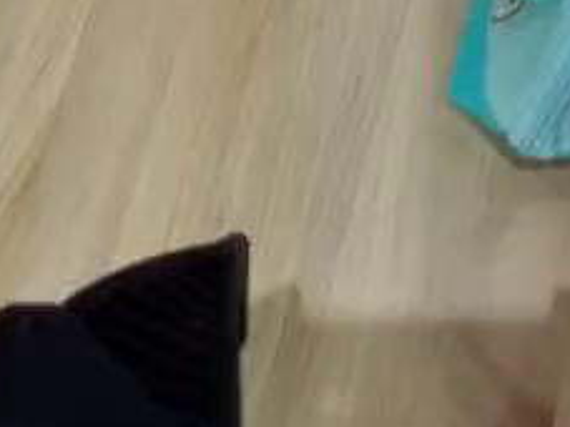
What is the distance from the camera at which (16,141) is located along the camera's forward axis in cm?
39.9

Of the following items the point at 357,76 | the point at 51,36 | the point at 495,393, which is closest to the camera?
the point at 495,393

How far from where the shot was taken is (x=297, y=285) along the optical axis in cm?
36.4

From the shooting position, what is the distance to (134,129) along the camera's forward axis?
390mm

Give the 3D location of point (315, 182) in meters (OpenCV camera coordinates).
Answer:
(0.012, -0.013, 0.372)

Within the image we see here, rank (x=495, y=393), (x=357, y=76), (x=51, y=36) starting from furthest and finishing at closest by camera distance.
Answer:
(x=51, y=36) → (x=357, y=76) → (x=495, y=393)

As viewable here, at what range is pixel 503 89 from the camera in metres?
0.329

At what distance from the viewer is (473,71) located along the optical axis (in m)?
0.352

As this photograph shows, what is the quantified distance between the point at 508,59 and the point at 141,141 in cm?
15.5

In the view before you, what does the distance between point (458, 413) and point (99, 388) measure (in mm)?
226

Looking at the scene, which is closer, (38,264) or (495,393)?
(495,393)

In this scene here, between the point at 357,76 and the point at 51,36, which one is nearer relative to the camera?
the point at 357,76

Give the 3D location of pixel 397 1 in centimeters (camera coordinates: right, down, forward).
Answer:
(4.7, -8.8, 38.3)

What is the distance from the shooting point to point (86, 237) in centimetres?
38.3

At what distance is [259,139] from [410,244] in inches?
3.00

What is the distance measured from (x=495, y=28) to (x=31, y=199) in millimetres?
204

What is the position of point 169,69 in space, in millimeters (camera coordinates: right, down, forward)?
(-50, -63, 394)

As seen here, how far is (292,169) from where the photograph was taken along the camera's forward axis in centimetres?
37.4

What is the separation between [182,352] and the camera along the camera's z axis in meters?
0.160

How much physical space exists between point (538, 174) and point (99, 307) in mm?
237

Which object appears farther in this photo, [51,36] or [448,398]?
[51,36]

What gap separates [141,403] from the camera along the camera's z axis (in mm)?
140
